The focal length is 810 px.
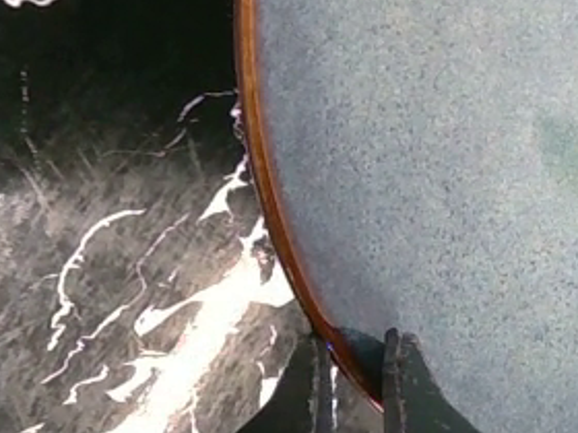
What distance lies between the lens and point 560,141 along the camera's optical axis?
0.171m

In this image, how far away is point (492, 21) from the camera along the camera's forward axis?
0.504 ft

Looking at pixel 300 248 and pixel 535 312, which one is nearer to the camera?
pixel 300 248

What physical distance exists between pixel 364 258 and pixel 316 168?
0.020 meters

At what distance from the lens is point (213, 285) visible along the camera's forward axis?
0.688ft

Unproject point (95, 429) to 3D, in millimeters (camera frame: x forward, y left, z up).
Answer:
(212, 49, -55)

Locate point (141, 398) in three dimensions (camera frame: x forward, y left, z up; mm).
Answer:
(214, 38, -48)

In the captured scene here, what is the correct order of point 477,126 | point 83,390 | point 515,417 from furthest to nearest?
1. point 83,390
2. point 515,417
3. point 477,126

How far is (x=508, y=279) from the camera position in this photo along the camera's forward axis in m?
0.171

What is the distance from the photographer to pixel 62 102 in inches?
6.90

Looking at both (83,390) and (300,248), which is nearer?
(300,248)

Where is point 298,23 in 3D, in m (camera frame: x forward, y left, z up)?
(0.127, -0.002, 0.030)

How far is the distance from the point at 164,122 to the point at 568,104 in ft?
0.295

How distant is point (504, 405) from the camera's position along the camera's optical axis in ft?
0.576

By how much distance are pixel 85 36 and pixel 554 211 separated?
107 mm

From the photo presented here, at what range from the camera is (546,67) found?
0.538 ft

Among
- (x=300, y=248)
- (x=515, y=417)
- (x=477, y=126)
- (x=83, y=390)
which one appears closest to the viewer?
(x=300, y=248)

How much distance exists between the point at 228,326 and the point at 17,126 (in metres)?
0.076

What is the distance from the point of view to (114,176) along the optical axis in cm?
18.7

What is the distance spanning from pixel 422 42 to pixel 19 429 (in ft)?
0.445

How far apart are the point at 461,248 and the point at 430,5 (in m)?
0.049

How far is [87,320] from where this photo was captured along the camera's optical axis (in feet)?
0.652

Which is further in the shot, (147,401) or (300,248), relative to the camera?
(147,401)
